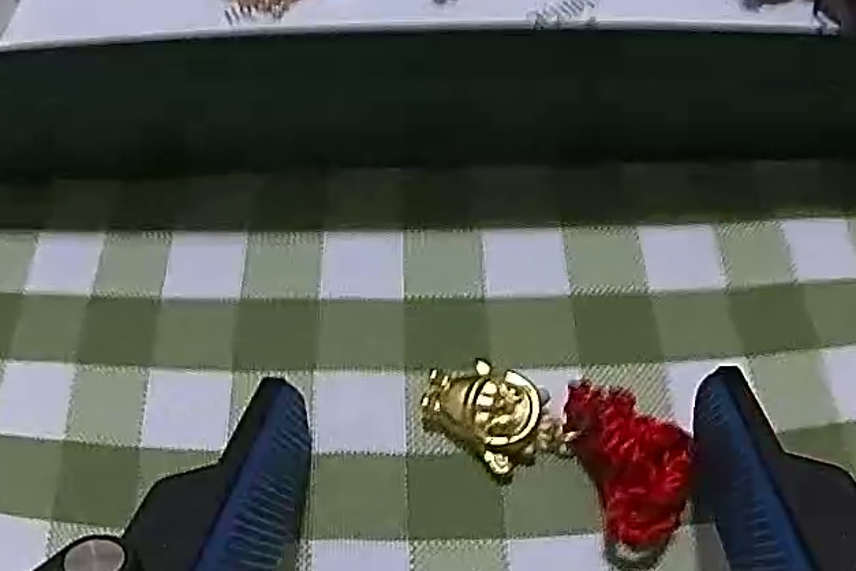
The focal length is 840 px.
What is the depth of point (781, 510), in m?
0.084
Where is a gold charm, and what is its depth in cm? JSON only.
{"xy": [494, 414], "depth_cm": 12.6}
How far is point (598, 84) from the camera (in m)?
0.147
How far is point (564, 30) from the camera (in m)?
0.136
